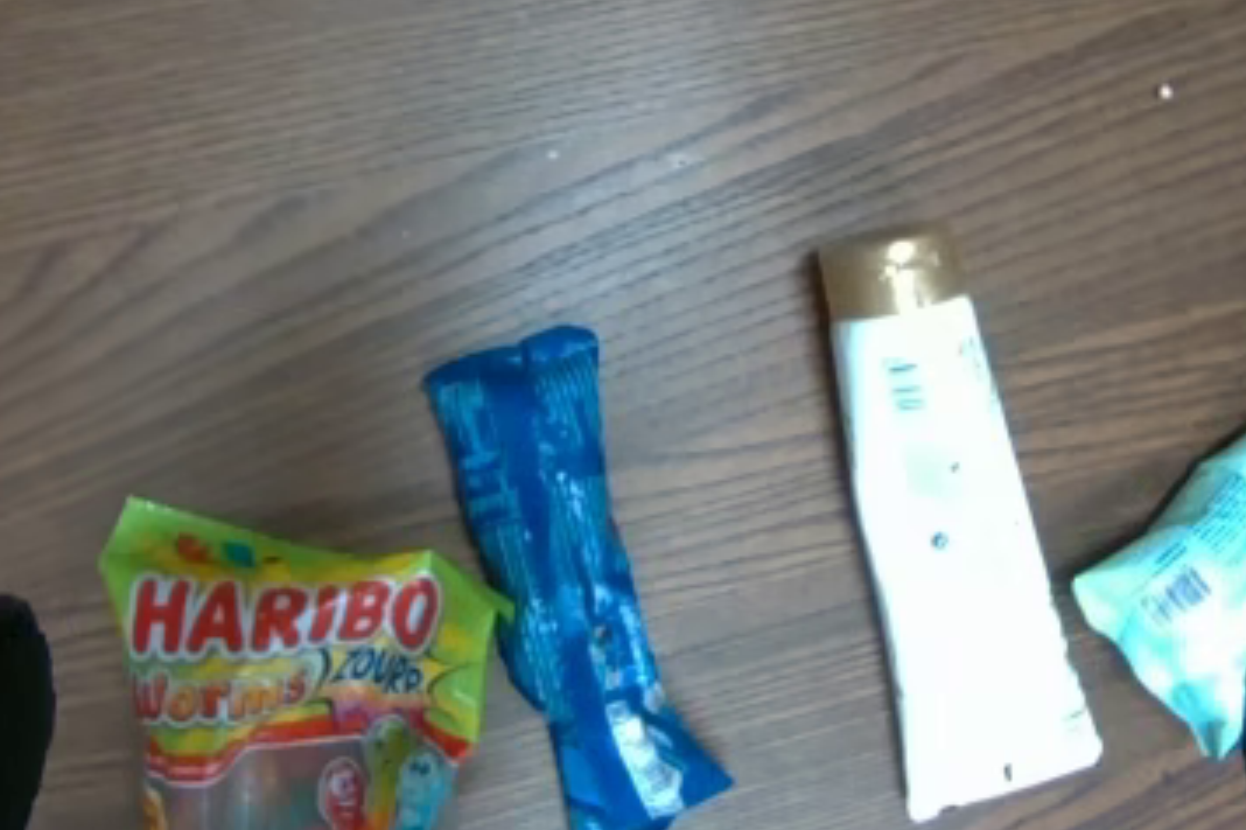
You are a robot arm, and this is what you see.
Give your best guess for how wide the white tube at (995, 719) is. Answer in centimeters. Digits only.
5.8
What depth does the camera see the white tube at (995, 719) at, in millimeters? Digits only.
413
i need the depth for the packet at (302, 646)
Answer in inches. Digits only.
14.3
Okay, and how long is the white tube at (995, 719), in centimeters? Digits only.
21.2
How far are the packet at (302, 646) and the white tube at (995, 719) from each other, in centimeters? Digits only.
24.7
